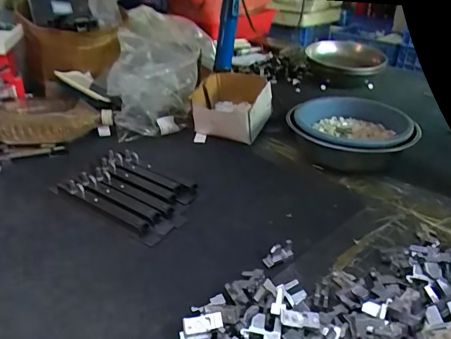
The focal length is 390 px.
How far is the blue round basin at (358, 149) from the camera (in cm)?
72.1
